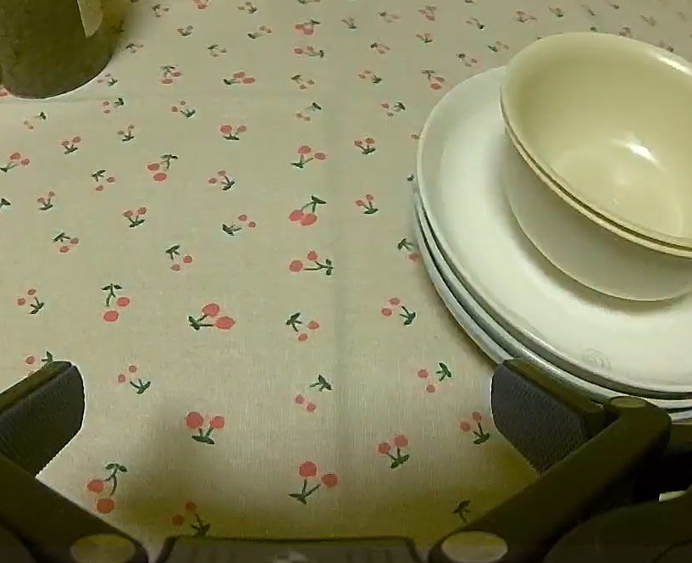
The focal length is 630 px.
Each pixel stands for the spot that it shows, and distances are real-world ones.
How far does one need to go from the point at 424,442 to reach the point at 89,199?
183 millimetres

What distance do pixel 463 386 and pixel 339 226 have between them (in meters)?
0.089

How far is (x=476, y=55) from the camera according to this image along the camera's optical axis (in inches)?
14.29

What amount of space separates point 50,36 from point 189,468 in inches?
9.45

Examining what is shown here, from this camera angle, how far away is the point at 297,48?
1.151 feet

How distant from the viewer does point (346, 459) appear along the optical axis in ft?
0.686

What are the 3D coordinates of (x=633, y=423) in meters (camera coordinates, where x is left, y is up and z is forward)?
(-0.046, -0.023, 0.091)

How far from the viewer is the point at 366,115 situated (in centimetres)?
31.9

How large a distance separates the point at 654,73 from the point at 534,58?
59 millimetres

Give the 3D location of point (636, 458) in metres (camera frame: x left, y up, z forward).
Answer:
(-0.042, -0.026, 0.082)

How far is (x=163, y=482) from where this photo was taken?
19.9 cm

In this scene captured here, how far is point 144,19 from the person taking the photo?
0.367m

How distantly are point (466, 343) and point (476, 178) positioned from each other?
6.7 cm

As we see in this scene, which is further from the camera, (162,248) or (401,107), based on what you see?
(401,107)

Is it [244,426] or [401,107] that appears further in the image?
[401,107]

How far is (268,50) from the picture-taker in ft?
1.141

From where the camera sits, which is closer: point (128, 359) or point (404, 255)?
point (128, 359)

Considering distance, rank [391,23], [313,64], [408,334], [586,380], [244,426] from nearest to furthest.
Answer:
[586,380]
[244,426]
[408,334]
[313,64]
[391,23]

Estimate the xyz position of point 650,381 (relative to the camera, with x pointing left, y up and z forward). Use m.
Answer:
(-0.100, -0.035, 0.188)

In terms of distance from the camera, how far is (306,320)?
0.791 ft

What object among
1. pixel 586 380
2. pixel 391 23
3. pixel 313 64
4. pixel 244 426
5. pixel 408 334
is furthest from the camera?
pixel 391 23

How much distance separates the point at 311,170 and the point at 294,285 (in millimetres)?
66

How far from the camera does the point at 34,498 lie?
0.225 feet
